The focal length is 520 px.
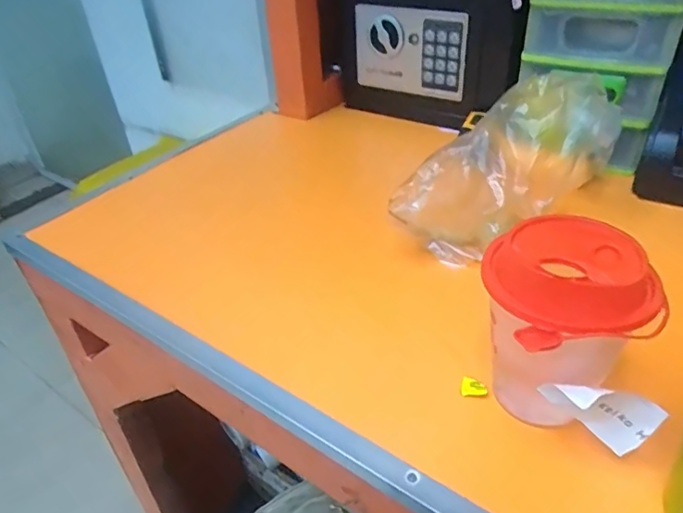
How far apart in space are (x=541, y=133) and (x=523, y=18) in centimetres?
18.8

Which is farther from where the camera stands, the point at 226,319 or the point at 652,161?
the point at 226,319

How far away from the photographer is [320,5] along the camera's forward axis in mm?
649

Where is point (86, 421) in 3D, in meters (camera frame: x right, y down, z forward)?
(-0.740, 0.479, 1.500)

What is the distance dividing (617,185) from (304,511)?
0.67 m

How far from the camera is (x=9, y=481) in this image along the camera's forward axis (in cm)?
154.9

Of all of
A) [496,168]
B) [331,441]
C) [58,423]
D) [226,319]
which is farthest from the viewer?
[58,423]

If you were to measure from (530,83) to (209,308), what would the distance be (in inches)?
30.52

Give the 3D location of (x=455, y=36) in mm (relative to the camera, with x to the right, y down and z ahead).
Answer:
(131, -253, 595)

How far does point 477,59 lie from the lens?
23.51 inches

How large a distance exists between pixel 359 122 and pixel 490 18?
0.19 metres

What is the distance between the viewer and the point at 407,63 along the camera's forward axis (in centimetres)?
64.4

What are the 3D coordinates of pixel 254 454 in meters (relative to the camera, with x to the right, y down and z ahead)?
(-0.146, 0.334, 0.874)

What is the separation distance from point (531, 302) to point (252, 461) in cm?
74.0

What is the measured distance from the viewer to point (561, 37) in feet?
1.68

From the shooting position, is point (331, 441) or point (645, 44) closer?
point (331, 441)

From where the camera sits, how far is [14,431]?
1.54 metres

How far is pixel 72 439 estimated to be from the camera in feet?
4.98

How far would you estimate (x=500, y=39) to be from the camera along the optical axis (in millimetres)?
564

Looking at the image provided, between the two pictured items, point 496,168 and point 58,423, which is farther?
point 58,423

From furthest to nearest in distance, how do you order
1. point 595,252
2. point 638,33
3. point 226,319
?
point 226,319 → point 638,33 → point 595,252

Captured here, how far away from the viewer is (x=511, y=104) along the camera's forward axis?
16.68 inches

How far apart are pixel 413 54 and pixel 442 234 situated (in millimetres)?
297
